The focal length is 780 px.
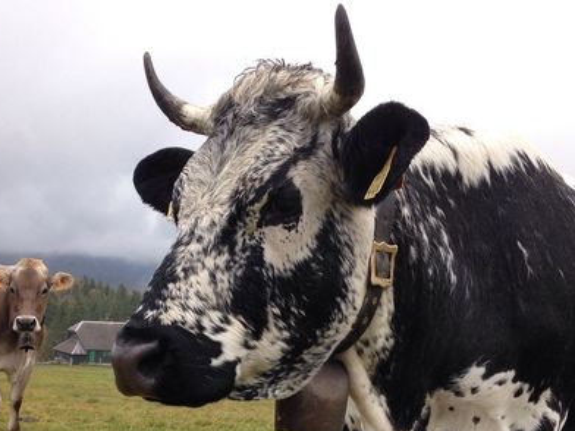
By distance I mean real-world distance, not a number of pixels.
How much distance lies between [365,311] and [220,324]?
646mm

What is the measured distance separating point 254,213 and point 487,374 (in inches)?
53.6

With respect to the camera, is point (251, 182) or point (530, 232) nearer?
point (251, 182)

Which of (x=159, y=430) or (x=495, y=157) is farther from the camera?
(x=159, y=430)

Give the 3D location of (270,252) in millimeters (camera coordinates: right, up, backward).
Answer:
(-59, -131, -2737)

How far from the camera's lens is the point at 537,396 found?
11.7 ft

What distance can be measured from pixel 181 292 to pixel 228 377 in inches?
13.0

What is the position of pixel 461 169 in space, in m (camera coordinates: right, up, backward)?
(0.83, 0.22, -3.78)

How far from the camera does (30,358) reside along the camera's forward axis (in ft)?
47.9

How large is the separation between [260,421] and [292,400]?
17.0 m

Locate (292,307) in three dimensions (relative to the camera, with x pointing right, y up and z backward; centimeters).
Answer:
(2, -32, -276)

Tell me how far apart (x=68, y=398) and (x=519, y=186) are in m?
24.3

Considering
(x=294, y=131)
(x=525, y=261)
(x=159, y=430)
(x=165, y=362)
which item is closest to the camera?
(x=165, y=362)

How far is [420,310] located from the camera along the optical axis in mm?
3280

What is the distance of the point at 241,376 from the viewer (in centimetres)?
270

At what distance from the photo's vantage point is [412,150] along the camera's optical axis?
9.20 feet

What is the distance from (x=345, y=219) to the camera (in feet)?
9.47

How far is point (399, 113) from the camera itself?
9.11 feet

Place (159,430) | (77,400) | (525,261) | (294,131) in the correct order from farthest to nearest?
(77,400) > (159,430) > (525,261) > (294,131)

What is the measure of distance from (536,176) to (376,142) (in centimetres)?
167

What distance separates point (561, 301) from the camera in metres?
3.65

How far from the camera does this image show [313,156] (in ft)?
9.53

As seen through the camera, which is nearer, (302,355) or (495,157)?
(302,355)
